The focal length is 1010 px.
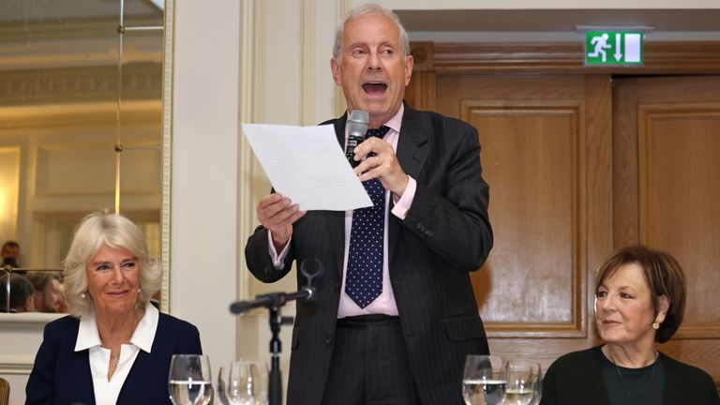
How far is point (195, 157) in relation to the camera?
4.61m

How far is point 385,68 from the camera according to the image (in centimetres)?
255

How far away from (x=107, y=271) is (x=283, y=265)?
0.85m

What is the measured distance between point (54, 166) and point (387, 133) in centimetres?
266

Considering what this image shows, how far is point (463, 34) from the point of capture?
582 centimetres

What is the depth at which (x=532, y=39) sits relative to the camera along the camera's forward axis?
5.79 m

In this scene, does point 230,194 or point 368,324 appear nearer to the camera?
point 368,324

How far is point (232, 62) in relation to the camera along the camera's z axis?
4.61 meters

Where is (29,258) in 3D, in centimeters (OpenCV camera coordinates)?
(-155, 26, 470)

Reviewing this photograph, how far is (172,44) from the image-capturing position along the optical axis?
15.2 feet

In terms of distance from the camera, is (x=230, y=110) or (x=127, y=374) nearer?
(x=127, y=374)

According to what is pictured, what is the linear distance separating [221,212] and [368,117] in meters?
2.23

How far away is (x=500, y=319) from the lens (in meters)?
5.78

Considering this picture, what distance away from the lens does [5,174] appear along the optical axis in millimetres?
4793

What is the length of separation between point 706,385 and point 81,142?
3.14 meters

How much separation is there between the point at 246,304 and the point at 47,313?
3.22m

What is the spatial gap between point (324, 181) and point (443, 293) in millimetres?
512

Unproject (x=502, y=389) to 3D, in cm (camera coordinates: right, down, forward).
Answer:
(28, 36, 194)

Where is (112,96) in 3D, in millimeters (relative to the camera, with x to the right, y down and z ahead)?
(-1162, -501, 4730)

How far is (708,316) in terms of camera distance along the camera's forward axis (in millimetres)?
5742

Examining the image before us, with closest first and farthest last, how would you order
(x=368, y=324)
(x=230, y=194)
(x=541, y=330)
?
(x=368, y=324) < (x=230, y=194) < (x=541, y=330)

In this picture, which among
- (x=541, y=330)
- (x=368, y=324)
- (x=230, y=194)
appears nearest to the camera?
(x=368, y=324)
